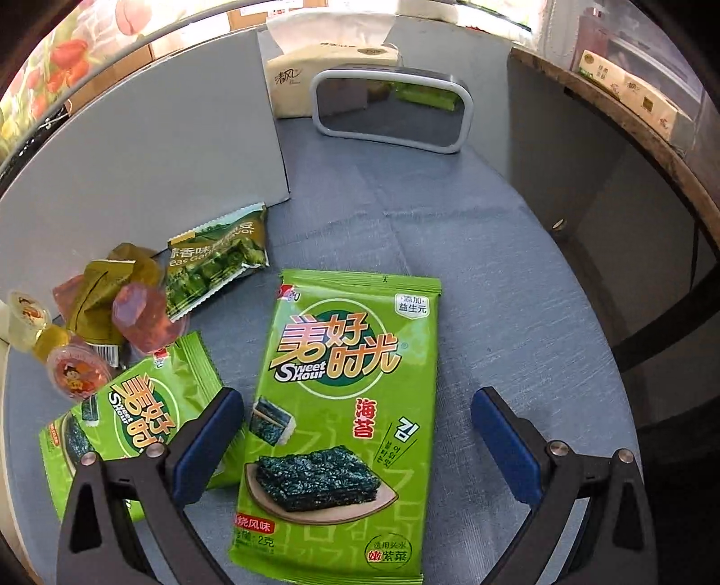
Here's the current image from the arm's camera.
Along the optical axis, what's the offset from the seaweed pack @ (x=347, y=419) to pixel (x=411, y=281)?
Close to 3.5 cm.
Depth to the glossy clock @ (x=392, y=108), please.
The glossy clock @ (x=392, y=108) sits about 18.1 cm away.
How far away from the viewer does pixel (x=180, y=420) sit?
Roughly 9.8 cm.
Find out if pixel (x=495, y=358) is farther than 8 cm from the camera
yes
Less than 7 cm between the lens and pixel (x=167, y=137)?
no
